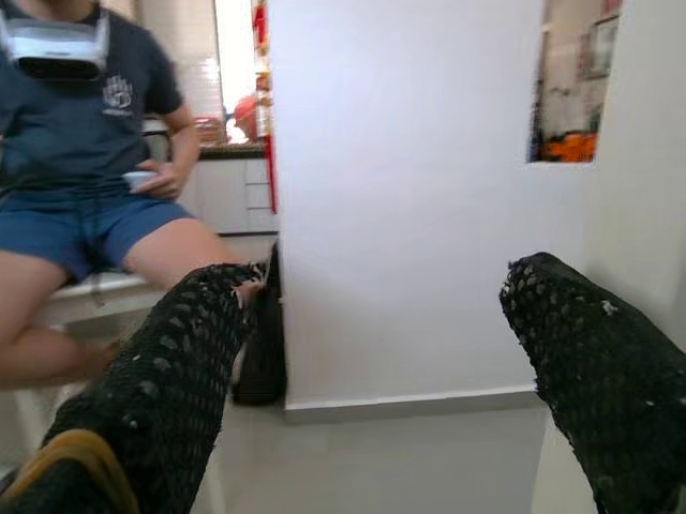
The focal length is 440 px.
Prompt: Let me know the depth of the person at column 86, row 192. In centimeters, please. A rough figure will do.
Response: 105 cm

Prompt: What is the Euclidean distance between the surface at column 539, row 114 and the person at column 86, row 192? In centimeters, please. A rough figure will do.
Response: 110 cm

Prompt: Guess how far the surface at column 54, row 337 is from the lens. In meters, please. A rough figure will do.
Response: 0.90 m

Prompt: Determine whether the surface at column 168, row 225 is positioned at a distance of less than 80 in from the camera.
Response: yes

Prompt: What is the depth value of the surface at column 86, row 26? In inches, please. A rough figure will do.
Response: 39 in

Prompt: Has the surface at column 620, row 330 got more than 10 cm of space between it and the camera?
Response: no

